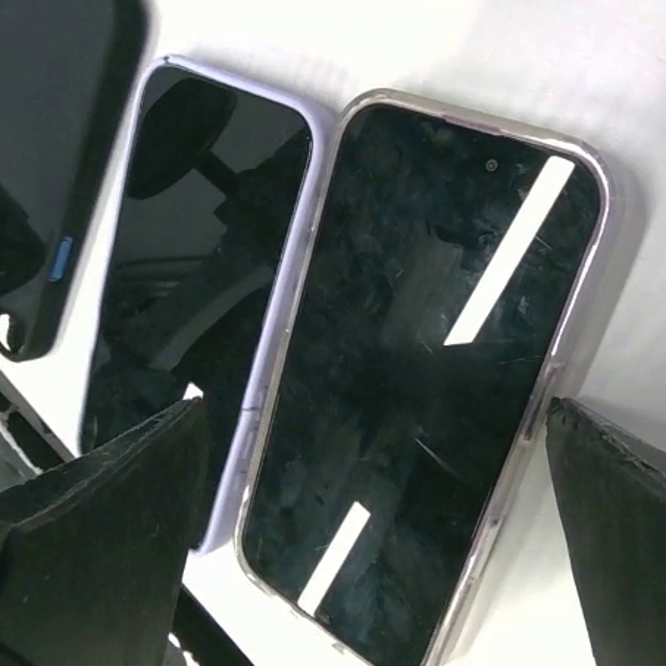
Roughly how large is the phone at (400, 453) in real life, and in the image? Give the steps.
Real span ≈ 14.9 cm
Opposite edges: (348, 648), (491, 116)
Apparent span = √((491 − 348)² + (648 − 116)²) = 551 px
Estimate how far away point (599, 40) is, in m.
0.137
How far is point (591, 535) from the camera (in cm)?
11.7
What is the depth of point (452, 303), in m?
0.153
